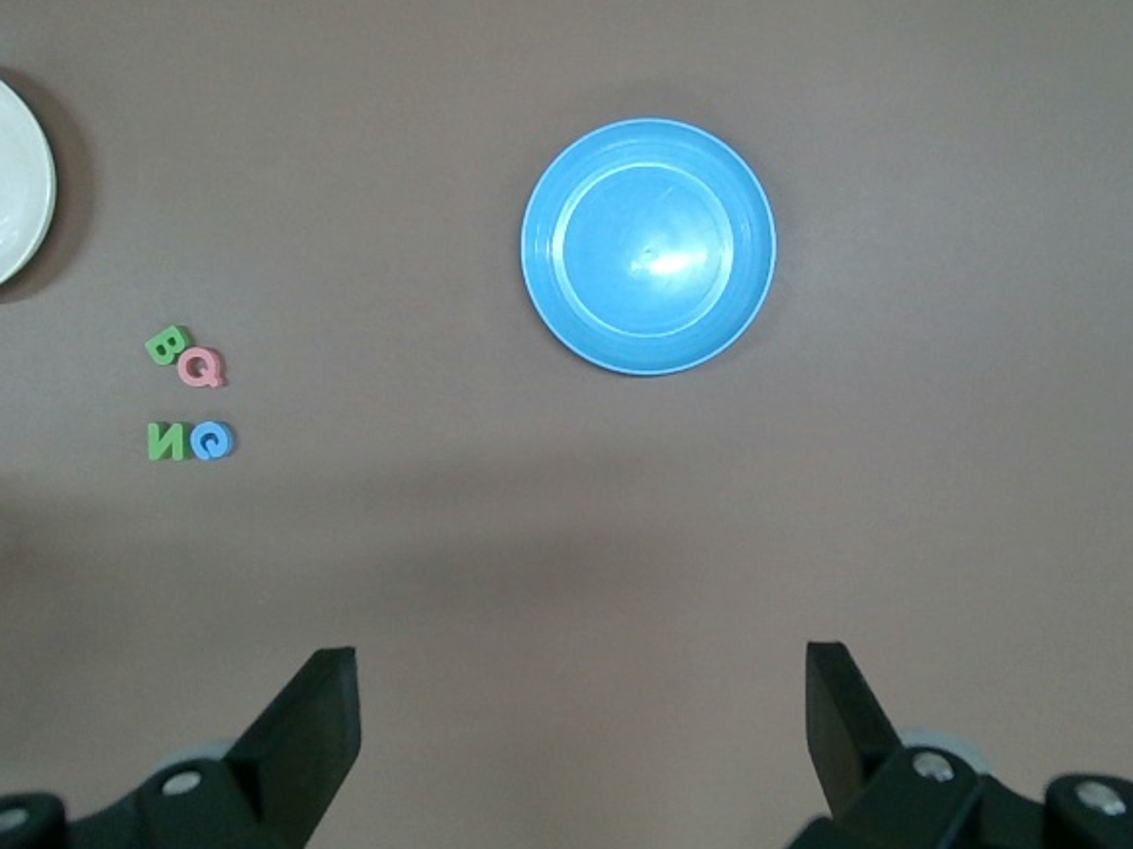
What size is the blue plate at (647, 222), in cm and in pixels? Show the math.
Actual size ~ 19.8 cm
Edges: (558, 156), (738, 337)
Size in pixels = sqrt((738 - 558)**2 + (337 - 156)**2) = 255 px
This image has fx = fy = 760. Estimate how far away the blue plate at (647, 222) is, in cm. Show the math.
Distance from the camera = focal length * actual size / size in pixels = 760 * 19.8 / 255 = 59.0 cm
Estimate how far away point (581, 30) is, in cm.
60.5
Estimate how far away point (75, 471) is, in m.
0.639
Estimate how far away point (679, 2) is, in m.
0.601
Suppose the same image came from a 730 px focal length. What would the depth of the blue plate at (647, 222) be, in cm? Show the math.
Distance from the camera = focal length * actual size / size in pixels = 730 * 19.8 / 255 = 56.7 cm
